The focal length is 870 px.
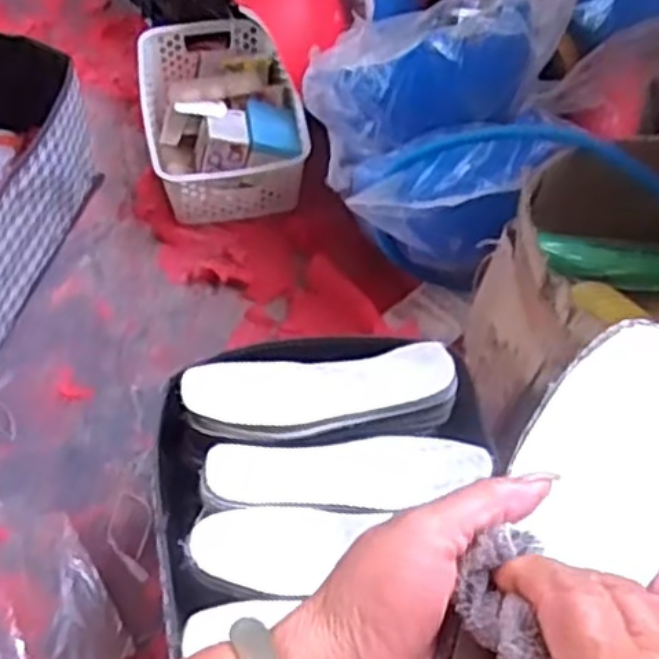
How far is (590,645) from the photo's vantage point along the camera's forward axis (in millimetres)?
246

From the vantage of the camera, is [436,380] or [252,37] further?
[252,37]

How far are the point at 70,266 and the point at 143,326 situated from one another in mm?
125

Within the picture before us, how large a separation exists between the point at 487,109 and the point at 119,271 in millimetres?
464

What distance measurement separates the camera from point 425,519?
30.1 cm

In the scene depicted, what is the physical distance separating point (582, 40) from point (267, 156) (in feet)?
1.36

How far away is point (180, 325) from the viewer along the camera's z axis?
101.6cm

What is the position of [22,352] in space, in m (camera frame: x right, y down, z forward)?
(-0.348, 0.027, 0.969)

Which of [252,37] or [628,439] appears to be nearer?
[628,439]

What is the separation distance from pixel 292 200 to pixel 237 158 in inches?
3.44

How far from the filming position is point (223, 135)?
3.559 feet

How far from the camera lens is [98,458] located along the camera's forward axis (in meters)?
0.90

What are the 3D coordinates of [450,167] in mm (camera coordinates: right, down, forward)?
(125, -168, 927)

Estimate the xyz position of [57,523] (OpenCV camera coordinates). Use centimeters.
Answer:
(-27.4, 19.4, 84.5)

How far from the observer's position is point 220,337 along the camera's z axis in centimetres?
101.2

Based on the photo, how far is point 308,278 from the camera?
1.05 metres

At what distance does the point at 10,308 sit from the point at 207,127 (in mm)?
329

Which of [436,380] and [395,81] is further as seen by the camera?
[395,81]

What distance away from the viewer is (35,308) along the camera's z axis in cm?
99.9

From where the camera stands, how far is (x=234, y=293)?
3.443ft

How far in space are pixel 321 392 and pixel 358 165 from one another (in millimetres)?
358

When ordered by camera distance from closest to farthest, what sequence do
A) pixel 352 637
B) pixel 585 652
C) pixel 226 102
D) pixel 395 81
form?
1. pixel 585 652
2. pixel 352 637
3. pixel 395 81
4. pixel 226 102

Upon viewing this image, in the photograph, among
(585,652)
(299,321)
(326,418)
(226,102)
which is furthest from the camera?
(226,102)
